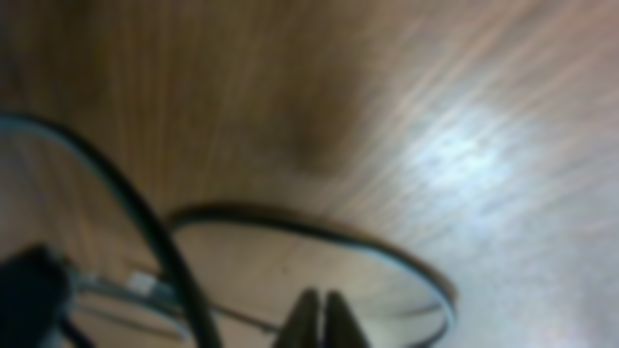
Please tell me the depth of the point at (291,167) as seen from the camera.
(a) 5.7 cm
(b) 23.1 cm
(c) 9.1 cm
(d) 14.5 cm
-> c
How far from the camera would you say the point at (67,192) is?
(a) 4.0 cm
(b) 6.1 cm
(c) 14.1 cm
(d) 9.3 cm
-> c
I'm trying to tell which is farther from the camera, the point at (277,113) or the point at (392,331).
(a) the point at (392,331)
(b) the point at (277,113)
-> a
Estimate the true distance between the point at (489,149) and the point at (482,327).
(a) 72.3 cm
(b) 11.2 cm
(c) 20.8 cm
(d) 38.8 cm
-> b
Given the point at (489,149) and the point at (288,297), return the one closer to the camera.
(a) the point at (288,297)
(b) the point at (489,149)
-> b
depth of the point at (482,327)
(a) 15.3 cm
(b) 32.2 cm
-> a
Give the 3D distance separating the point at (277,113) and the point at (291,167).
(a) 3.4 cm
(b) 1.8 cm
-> b
